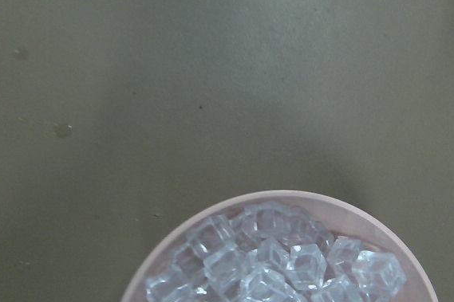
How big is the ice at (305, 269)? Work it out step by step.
Actual span ≈ 3.1 cm
Opposite edges: (301, 289), (311, 245)
Span in pixels = √((311 - 301)² + (289 - 245)²) = 45 px
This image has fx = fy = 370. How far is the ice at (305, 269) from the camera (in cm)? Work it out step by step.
Depth = focal length · actual span / span in pixels = 370 · 3.1 / 45 = 25.5 cm
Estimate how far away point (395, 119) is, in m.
0.323
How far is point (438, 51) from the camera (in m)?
0.328
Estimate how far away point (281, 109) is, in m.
0.313
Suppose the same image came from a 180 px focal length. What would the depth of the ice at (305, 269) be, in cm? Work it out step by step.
Depth = focal length · actual span / span in pixels = 180 · 3.1 / 45 = 12.4 cm
